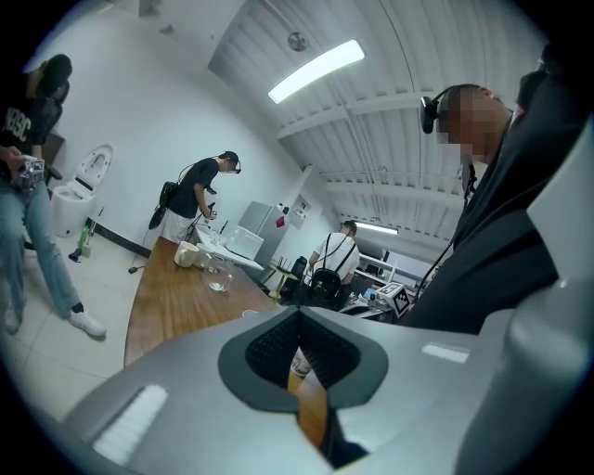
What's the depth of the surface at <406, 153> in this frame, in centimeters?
The depth is 146.5 centimeters.
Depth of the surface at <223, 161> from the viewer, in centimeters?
Its depth is about 127.8 centimeters.
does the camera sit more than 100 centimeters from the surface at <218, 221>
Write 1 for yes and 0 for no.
1
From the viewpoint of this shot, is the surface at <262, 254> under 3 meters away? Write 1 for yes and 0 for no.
1
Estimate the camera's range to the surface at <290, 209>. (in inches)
The depth is 104.0 inches.
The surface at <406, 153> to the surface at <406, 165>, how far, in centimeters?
Around 22.1 centimeters.
